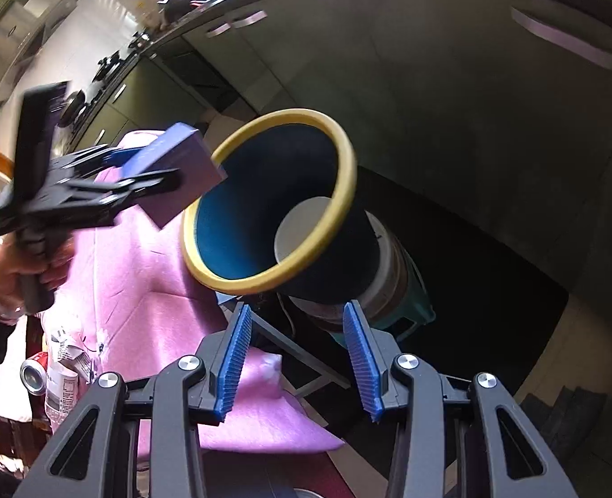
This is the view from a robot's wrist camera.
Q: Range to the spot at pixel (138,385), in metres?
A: 0.068 m.
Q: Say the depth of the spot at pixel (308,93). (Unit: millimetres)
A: 664 mm.
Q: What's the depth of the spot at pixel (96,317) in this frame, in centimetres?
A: 29.6 cm.
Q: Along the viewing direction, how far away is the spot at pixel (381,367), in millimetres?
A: 77 mm.
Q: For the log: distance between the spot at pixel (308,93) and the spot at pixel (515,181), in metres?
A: 0.554 m.
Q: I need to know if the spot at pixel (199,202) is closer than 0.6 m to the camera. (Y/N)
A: Y.
